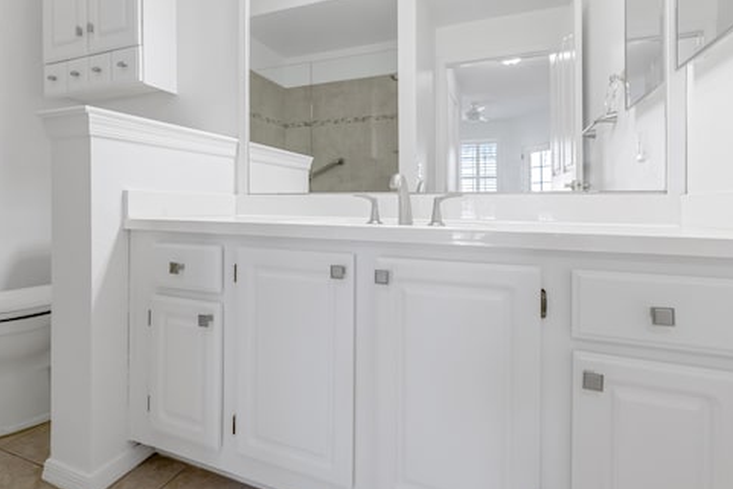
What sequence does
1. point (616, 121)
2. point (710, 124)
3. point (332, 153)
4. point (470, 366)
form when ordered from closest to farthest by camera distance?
point (470, 366) < point (710, 124) < point (616, 121) < point (332, 153)

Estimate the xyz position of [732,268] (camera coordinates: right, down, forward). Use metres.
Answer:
(0.64, 0.04, 0.82)

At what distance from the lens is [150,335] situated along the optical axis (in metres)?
1.31

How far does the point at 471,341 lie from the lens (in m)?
0.97

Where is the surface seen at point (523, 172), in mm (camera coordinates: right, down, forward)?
(506, -239, 1439)

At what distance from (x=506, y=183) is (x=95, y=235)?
1.32 metres

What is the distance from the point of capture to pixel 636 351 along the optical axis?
878mm

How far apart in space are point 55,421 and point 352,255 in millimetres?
1104

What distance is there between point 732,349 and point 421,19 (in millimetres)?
1288

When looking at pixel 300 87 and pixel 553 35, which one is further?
pixel 300 87

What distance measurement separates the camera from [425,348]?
1007 mm

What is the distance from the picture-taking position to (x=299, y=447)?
1.13 metres

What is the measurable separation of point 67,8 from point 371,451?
226 cm

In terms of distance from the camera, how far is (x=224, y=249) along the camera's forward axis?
1199 millimetres

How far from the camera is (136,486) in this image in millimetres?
1301

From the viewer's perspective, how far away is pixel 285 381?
113 centimetres

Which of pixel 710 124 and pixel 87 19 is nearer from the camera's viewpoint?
pixel 710 124

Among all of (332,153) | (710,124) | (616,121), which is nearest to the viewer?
(710,124)

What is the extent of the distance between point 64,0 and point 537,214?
226cm

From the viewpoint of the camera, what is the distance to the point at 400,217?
141 centimetres

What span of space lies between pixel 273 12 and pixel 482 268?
1460mm

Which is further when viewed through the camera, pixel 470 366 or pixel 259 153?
pixel 259 153

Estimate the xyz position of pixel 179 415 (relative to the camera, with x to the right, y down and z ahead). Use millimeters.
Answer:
(-575, 517, 1265)
